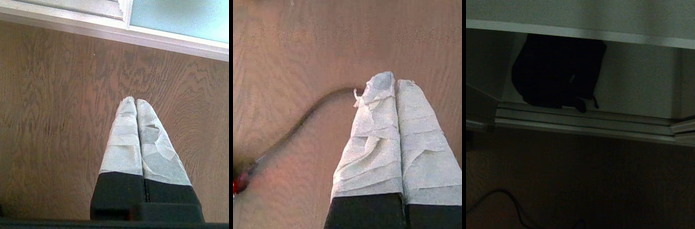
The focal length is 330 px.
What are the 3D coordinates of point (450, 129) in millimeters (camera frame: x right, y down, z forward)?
(182, 26, 572)

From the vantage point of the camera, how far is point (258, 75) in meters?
0.598

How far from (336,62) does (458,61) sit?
0.214 metres

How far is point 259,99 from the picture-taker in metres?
0.603

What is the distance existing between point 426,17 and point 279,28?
0.260 metres

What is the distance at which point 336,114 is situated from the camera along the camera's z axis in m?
0.590

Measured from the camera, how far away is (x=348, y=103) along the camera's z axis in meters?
0.586

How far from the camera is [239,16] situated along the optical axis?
0.588 meters

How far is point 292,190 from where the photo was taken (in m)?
0.617

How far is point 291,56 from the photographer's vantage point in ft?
1.924

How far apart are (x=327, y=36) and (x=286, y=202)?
31.4 cm

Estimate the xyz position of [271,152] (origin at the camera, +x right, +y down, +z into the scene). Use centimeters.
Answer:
(-13.8, 7.0, 61.3)

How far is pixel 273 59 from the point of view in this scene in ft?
1.938

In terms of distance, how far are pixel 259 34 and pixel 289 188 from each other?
0.938 ft

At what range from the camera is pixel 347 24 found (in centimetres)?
56.9

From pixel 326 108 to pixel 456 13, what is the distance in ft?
0.926

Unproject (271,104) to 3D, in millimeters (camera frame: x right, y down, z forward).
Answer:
(-137, -20, 601)
